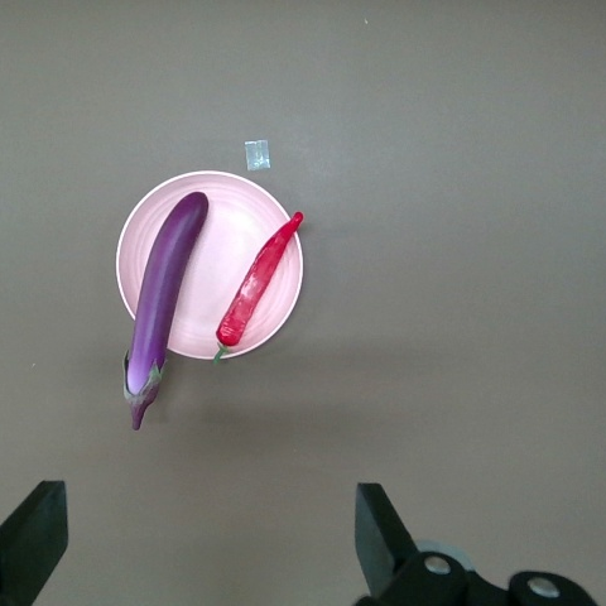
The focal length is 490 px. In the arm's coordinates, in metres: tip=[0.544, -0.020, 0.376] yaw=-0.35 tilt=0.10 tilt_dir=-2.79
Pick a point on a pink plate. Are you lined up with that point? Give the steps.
Pink plate: pixel (222, 241)
Going straight down, the gripper lands at: (259, 315)
Gap right in the image ≈ -0.039 m
Gap up in the image ≈ 0.077 m
Image right, in the arm's axes = (cos(yaw), sin(yaw)) = (cos(-0.35), sin(-0.35)) = (0.939, -0.343)
Image up, in the arm's axes = (-sin(yaw), cos(yaw)) = (0.343, 0.939)
Move = gap right × image right + gap up × image up = -0.039 × (0.939, -0.343) + 0.077 × (0.343, 0.939) = (-0.010, 0.086) m
New position = tip + move = (0.544, -0.020) + (-0.010, 0.086) = (0.534, 0.066) m
Length of the move = √((-0.010)² + 0.086²) = 0.087 m
Lined up (within 0.02 m)? 0.087 ≥ 0.02, so no
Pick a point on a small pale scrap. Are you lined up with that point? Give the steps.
Small pale scrap: pixel (258, 154)
Going straight down, the gripper lands at: (259, 315)
Gap right in the image ≈ -0.001 m
Gap up in the image ≈ 0.168 m
Image right, in the arm's axes = (cos(yaw), sin(yaw)) = (cos(-0.35), sin(-0.35)) = (0.939, -0.343)
Image up, in the arm's axes = (-sin(yaw), cos(yaw)) = (0.343, 0.939)
Move = gap right × image right + gap up × image up = -0.001 × (0.939, -0.343) + 0.168 × (0.343, 0.939) = (0.057, 0.158) m
New position = tip + move = (0.544, -0.020) + (0.057, 0.158) = (0.601, 0.138) m
Length of the move = √(0.057² + 0.158²) = 0.168 m
Lined up (within 0.02 m)? 0.168 ≥ 0.02, so no
